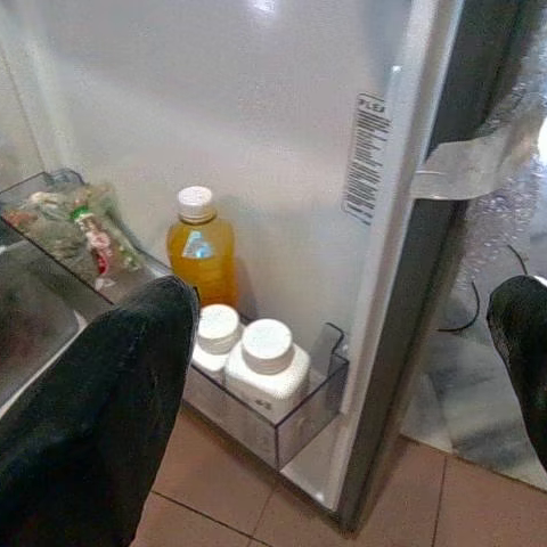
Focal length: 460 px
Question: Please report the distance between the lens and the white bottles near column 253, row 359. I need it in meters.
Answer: 0.372m

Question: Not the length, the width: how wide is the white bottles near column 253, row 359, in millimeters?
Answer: 66mm

